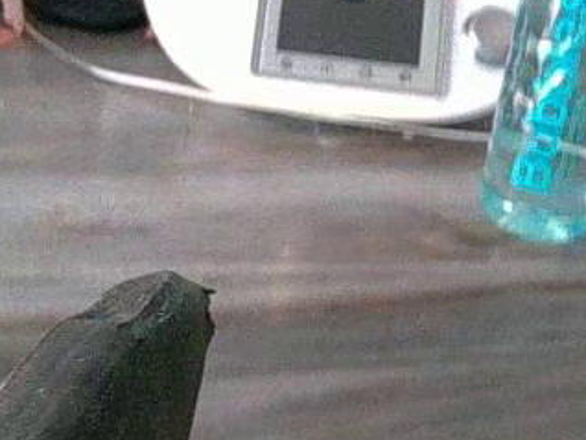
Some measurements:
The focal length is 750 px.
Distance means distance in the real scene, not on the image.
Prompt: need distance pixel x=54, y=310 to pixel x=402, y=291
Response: 14.3 cm

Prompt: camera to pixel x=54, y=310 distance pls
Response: 30.0 cm

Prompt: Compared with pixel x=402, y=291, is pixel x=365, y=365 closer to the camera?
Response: yes

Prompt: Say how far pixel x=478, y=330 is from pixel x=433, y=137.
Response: 19.8 cm

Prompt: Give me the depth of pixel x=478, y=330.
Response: 30.3 cm

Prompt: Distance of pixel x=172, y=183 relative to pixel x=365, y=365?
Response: 16.6 cm

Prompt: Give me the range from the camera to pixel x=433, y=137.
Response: 47.4 cm

